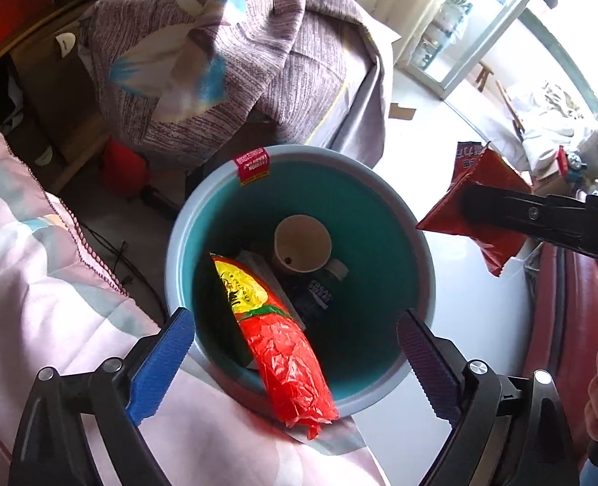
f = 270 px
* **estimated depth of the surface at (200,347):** 15.8 centimeters
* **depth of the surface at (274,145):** 22.4 centimeters
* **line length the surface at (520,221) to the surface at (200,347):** 19.6 centimeters
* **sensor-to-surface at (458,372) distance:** 6.4 centimeters
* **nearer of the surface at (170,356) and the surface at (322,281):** The surface at (170,356)
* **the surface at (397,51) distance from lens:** 94.5 centimeters
